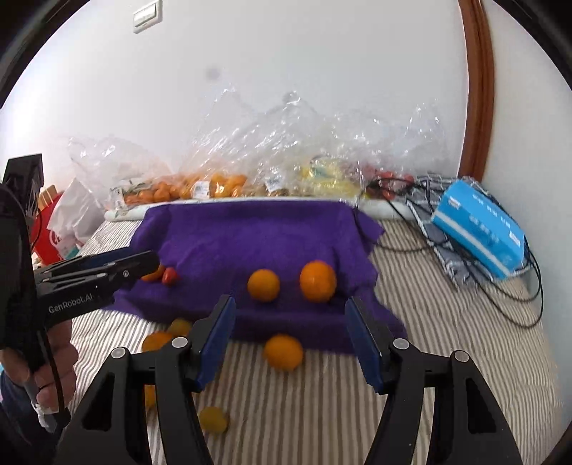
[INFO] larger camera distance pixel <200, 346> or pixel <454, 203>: pixel <454, 203>
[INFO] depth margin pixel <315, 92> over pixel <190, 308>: 18.8 cm
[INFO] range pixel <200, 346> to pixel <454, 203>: 32.0 cm
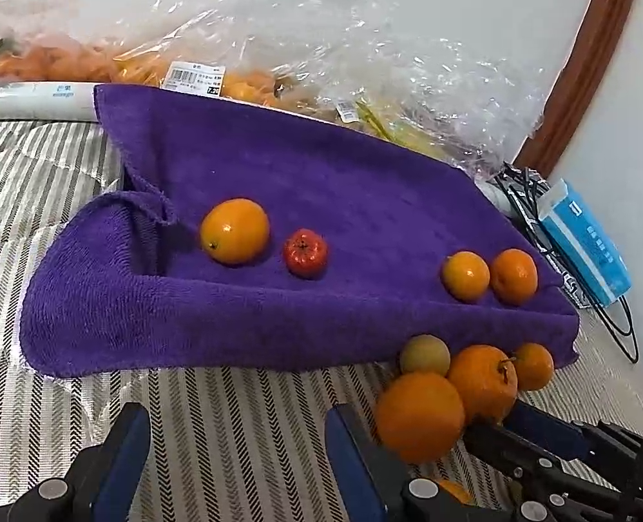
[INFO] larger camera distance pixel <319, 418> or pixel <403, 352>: pixel <403, 352>
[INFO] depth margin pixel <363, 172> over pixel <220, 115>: 6.8 cm
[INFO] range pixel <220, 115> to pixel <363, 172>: 13.5 cm
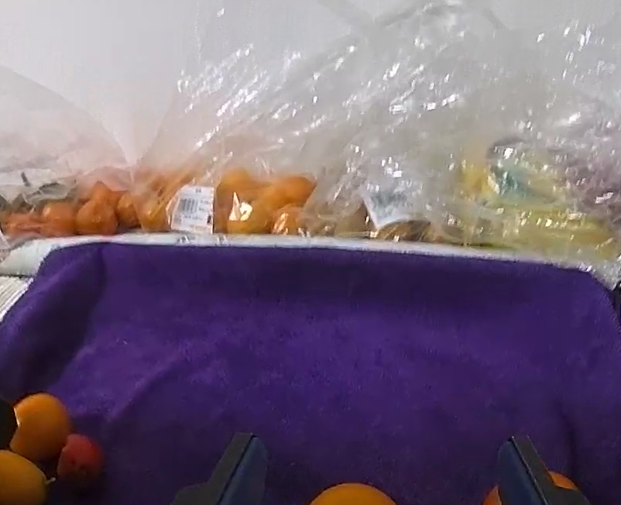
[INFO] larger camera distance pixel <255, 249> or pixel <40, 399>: pixel <255, 249>
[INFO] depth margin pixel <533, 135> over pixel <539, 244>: 4.1 cm
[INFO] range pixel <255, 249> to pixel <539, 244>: 16.5 cm
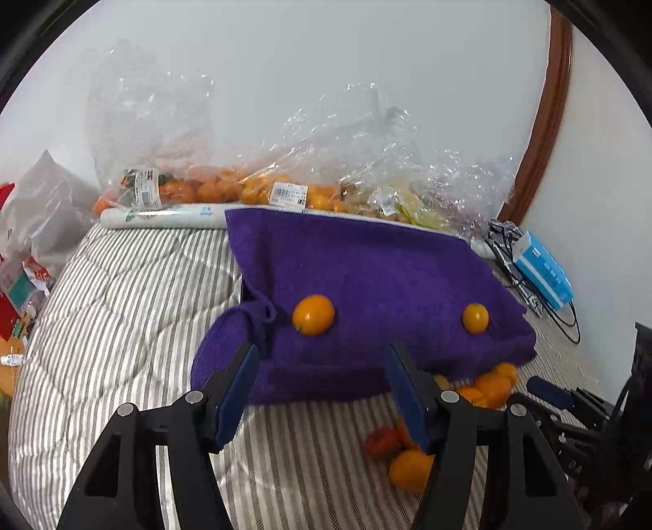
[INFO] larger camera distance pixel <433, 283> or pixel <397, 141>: pixel <397, 141>
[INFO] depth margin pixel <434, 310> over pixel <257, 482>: 15.0 cm
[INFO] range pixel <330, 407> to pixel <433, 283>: 21.7 cm
